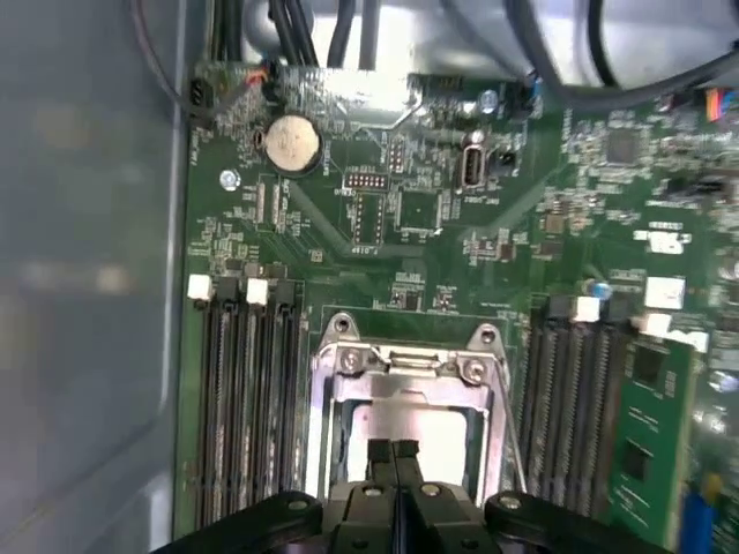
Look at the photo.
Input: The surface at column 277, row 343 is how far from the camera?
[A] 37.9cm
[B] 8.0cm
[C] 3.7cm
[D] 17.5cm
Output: [D] 17.5cm
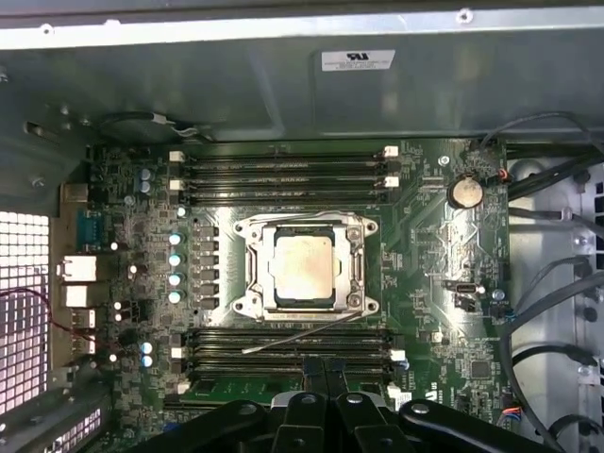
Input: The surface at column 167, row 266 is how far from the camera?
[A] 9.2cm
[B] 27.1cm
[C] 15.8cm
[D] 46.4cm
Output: [B] 27.1cm
